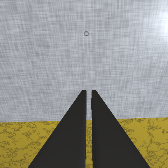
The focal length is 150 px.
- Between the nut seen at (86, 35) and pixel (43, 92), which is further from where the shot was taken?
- Pixel (43, 92)
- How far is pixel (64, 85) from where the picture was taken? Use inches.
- 15.1 in
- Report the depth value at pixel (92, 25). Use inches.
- 12.1 in
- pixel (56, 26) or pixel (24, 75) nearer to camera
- Pixel (56, 26)
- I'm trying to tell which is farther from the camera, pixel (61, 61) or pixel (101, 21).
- Pixel (61, 61)
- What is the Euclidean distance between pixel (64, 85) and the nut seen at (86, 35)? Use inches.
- 5.6 in
